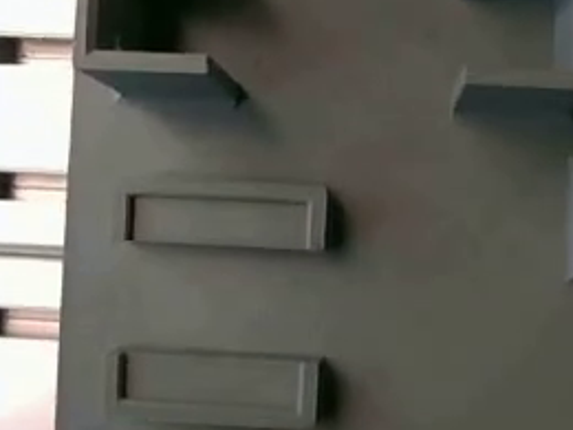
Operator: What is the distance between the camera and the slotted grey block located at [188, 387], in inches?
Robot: 9.2
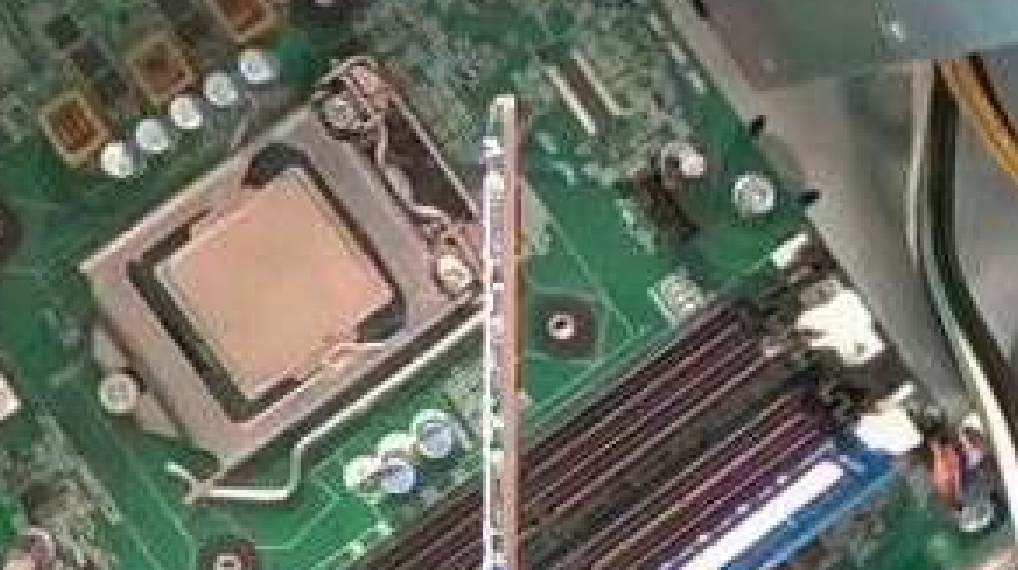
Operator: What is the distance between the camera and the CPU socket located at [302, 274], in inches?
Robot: 9.8
